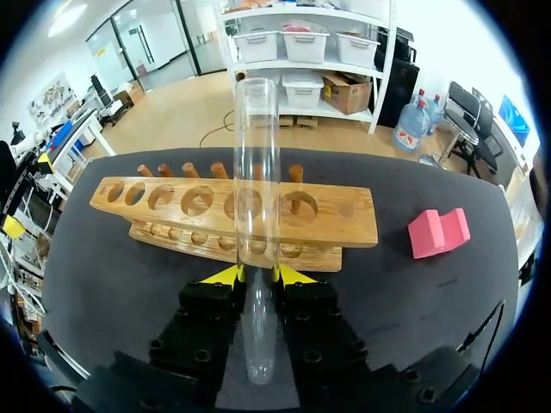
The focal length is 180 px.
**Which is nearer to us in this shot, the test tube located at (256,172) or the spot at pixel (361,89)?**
The test tube located at (256,172)

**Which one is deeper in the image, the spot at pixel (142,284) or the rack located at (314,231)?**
The spot at pixel (142,284)

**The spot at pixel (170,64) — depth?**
2.706 meters

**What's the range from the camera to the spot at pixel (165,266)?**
0.168 meters

